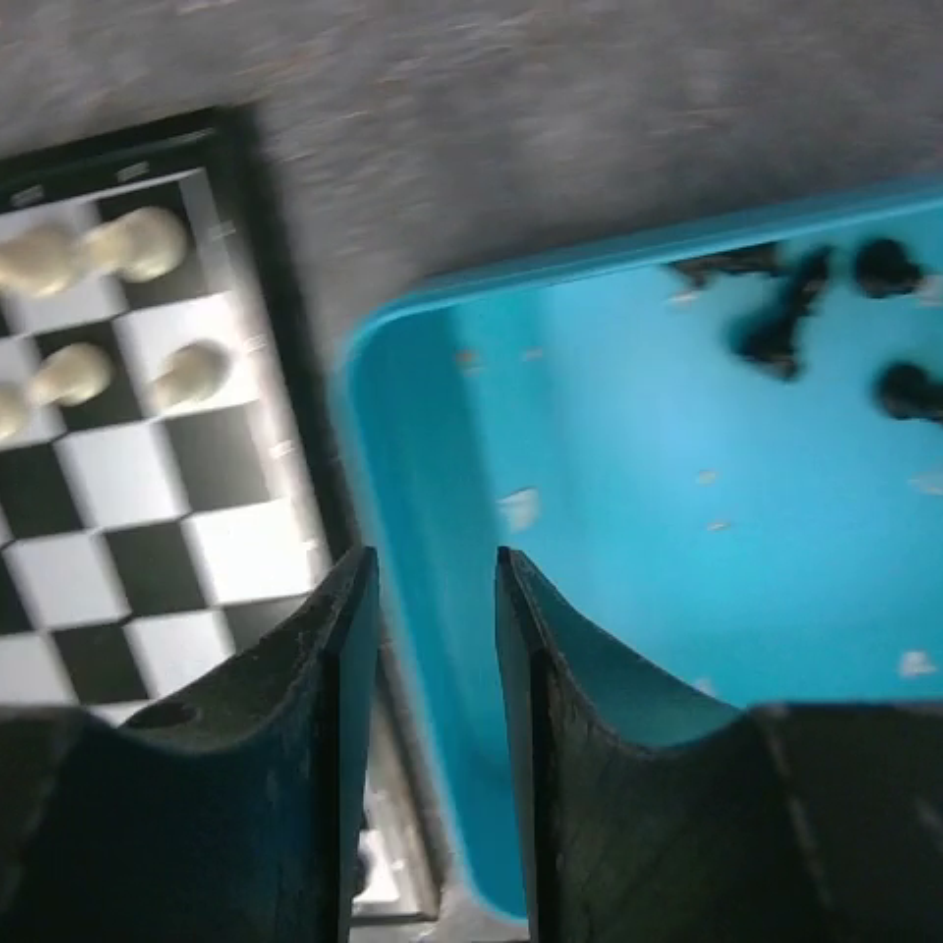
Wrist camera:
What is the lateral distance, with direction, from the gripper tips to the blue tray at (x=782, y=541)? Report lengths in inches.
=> 4.2in right.
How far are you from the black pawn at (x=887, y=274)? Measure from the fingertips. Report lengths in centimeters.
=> Estimated at 15.0cm.
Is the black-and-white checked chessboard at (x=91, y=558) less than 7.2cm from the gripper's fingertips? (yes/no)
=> No
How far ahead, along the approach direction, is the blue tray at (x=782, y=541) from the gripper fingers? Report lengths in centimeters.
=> 5.2cm forward.
